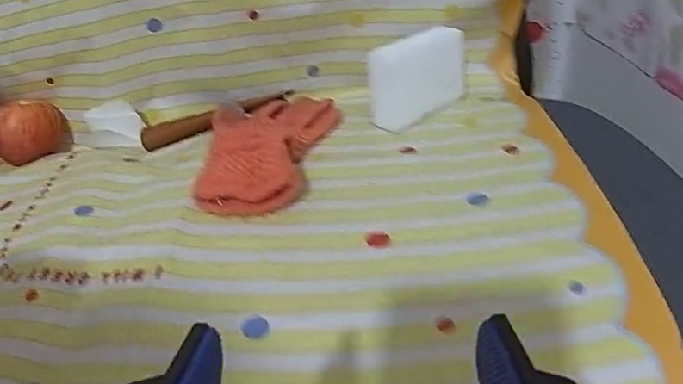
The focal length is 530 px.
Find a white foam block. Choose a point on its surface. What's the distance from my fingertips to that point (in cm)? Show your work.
Where the fingertips would meet: at (350, 351), depth ~ 12.9 cm
White foam block: at (417, 71), depth ~ 44.4 cm
Ahead = object depth - fingertip depth = 44.4 - 12.9 = 31.5 cm
Right of the fingertips ~ 6.0 cm
Down from the fingertips ~ -15.0 cm
Total distance = sqrt(ahead**2 + right**2 + down**2) = sqrt(31.5**2 + 6.0**2 + (-15.0)**2) = 35.4 cm
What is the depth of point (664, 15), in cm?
55.5
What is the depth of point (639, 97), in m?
0.65
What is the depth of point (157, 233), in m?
0.34
